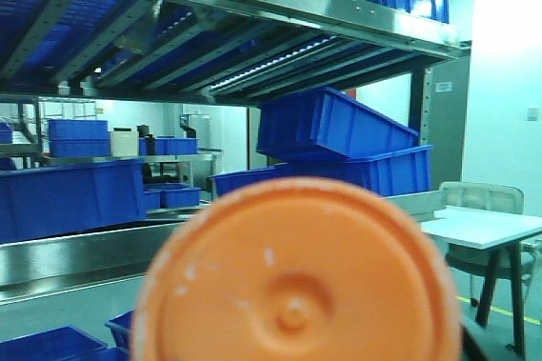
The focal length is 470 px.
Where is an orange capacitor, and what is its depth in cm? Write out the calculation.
Pixel: (297, 330)
Edge pixels: (134, 317), (459, 317)
Apparent span = 459 - 134 = 325 px
Actual span ≈ 5.3 cm
Distance = focal length * actual span / apparent span = 470 * 5.3 / 325 = 7.7 cm
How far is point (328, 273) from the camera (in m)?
0.079
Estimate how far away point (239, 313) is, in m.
0.077
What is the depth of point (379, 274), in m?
0.078
